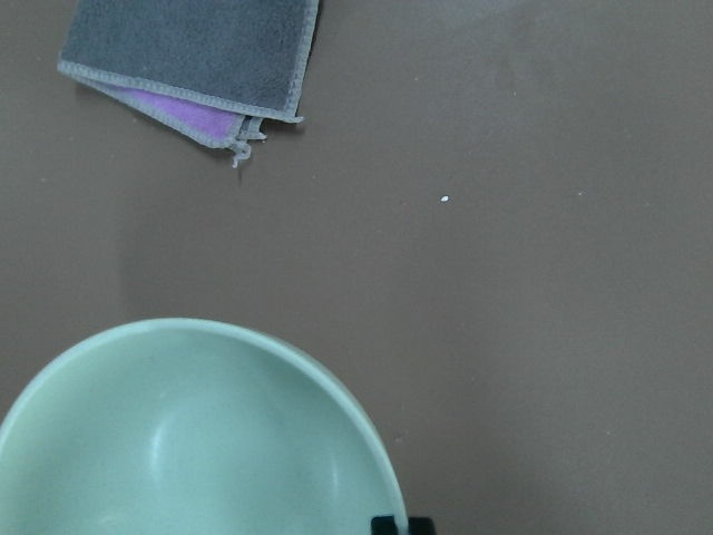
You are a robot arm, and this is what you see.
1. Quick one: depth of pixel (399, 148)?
I'd say 10.1 inches.
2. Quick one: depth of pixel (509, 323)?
I'd say 9.8 inches.
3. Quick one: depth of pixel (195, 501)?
I'd say 7.6 inches.
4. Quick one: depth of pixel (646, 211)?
I'd say 9.3 inches.
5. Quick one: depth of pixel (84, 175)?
I'd say 11.4 inches.
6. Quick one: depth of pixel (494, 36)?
I'd say 9.7 inches.
